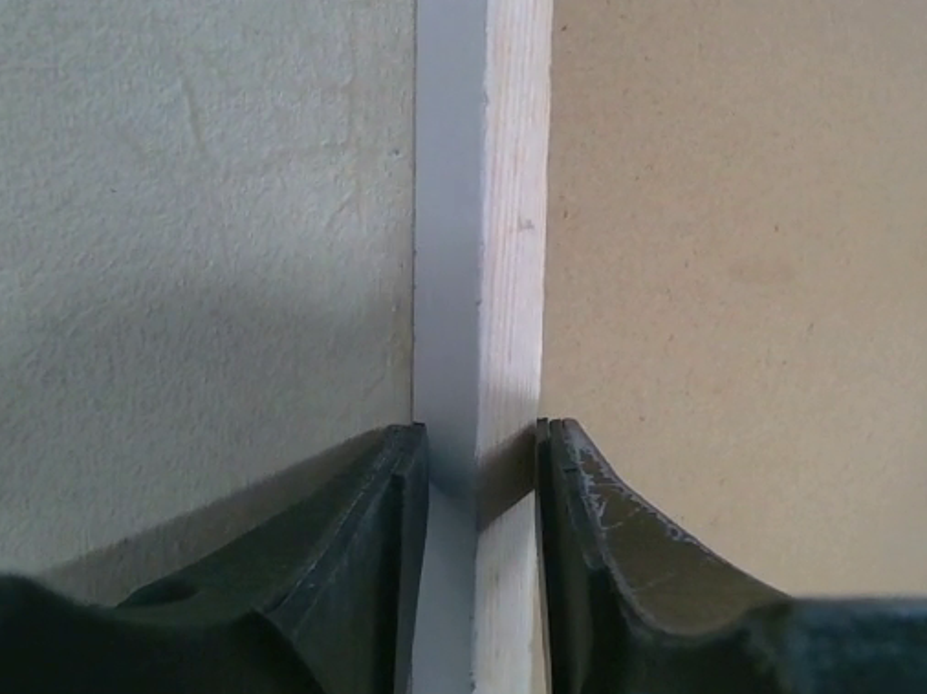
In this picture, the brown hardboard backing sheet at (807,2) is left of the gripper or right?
right

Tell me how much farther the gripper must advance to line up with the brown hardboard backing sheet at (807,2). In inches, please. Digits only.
5.0

